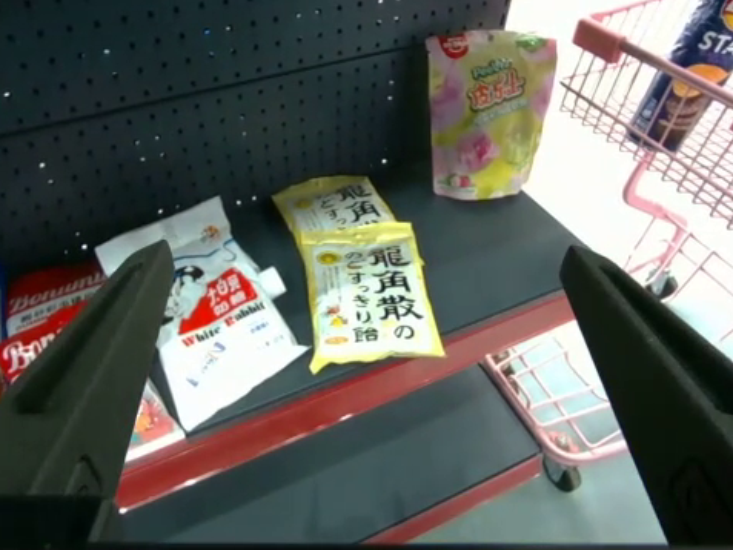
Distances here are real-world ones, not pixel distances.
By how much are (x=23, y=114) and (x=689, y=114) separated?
700mm

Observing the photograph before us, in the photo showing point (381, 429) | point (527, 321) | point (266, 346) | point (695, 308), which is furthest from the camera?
point (695, 308)

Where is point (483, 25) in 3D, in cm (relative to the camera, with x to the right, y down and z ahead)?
(14.8, -31.9, 66.0)

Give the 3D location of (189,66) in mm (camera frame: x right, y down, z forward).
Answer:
(-186, -218, 520)

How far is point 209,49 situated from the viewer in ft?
1.704

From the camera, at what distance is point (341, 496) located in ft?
2.598

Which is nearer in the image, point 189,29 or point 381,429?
point 189,29

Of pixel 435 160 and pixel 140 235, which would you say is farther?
pixel 435 160

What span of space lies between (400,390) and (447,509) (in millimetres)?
398

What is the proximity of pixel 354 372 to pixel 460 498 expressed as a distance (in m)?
0.446

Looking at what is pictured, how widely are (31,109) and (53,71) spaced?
44 millimetres

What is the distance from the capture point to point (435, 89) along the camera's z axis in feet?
2.033

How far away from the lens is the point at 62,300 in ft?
1.686

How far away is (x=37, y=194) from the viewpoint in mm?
523

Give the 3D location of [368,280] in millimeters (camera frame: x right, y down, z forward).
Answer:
(1, 7, 547)

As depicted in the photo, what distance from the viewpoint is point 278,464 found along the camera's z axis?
2.679 feet

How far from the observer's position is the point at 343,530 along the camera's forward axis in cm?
76.1

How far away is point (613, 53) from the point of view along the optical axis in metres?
0.564

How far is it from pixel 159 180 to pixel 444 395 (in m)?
0.611

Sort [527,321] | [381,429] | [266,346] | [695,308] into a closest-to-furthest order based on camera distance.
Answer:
1. [266,346]
2. [527,321]
3. [381,429]
4. [695,308]

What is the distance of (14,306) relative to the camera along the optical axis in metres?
0.518

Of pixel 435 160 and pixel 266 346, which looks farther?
pixel 435 160

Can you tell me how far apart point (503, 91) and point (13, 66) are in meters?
0.527
